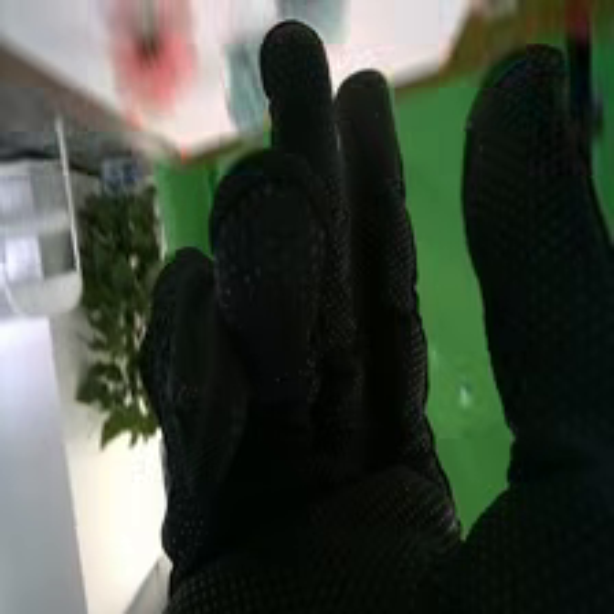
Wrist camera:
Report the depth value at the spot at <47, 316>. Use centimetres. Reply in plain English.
Measured from the camera, the spot at <47, 316> is 228 centimetres away.

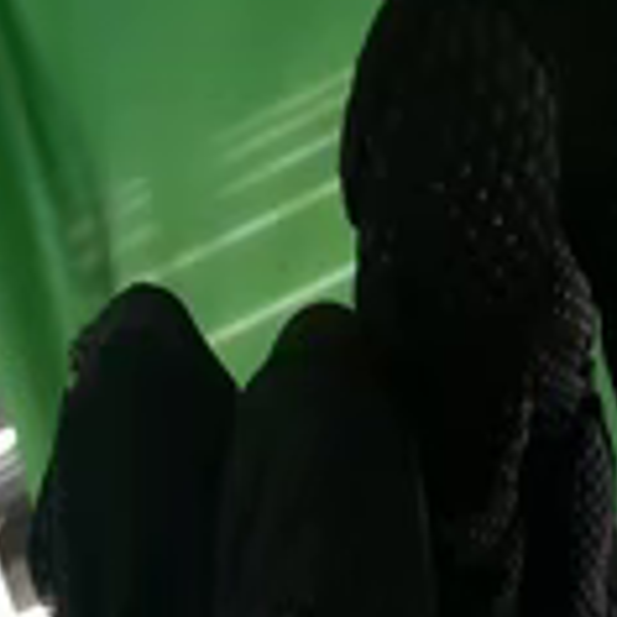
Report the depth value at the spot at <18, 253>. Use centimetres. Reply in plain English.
Measured from the camera, the spot at <18, 253> is 125 centimetres away.

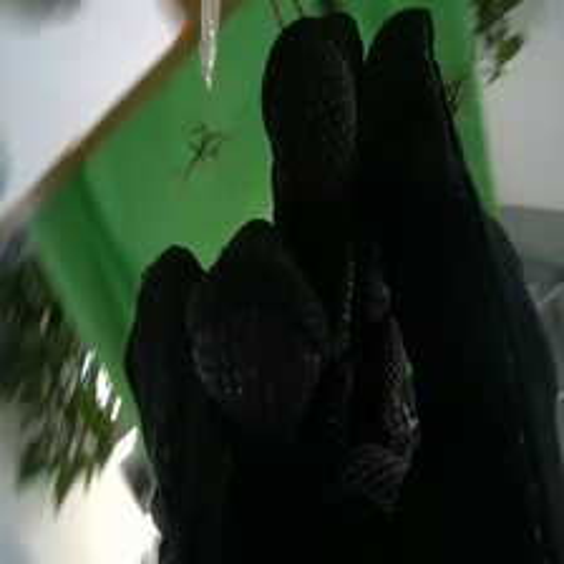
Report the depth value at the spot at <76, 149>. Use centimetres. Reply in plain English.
Measured from the camera, the spot at <76, 149> is 34 centimetres away.

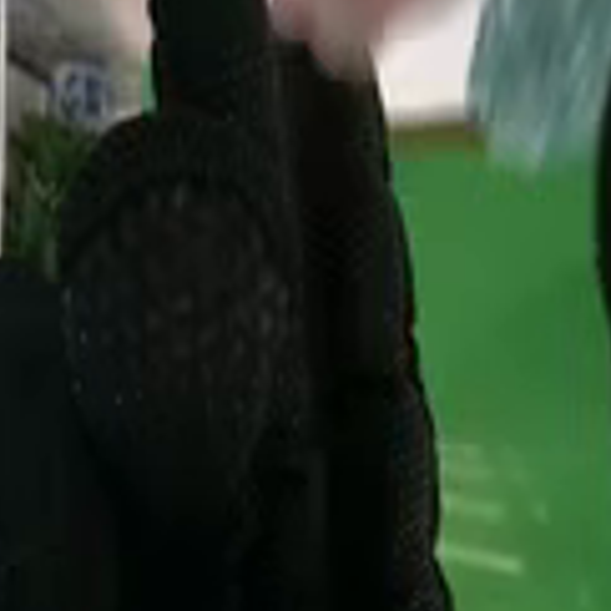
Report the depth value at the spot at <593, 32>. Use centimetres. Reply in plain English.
Measured from the camera, the spot at <593, 32> is 15 centimetres away.

